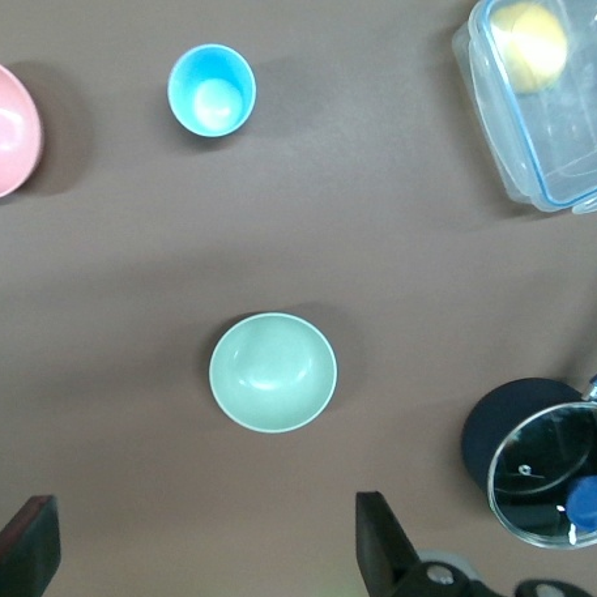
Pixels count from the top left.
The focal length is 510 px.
(1) In order to align with the green bowl seen at [272, 365], should the arm translate left or right?
Solution: Right.
(2) Q: Based on the wrist camera image, which vertical direction must the end effector shift to point directly at the blue bowl seen at [210, 88]?
Solution: Up.
(3) How deep is the blue bowl seen at [210, 88] relative to the fingertips, in the gripper's pointing direction? I need it in centimetres.
Solution: 37.5 centimetres.
(4) how far do the fingers have to go forward to get to the green bowl seen at [272, 365]
I need it in centimetres.
Solution: 41.9 centimetres.
